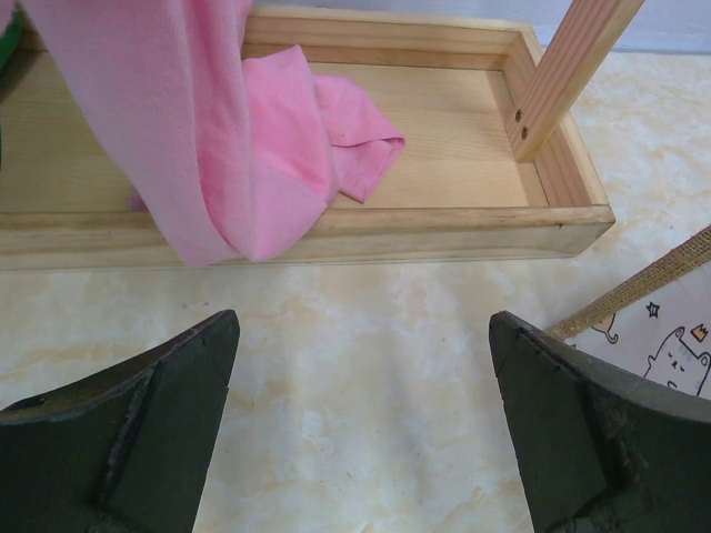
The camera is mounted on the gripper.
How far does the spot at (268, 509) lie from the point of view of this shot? 25.0 centimetres
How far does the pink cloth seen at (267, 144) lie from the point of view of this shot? 30.0 centimetres
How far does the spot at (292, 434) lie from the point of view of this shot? 27.0 centimetres
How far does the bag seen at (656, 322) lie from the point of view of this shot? 22.4 centimetres
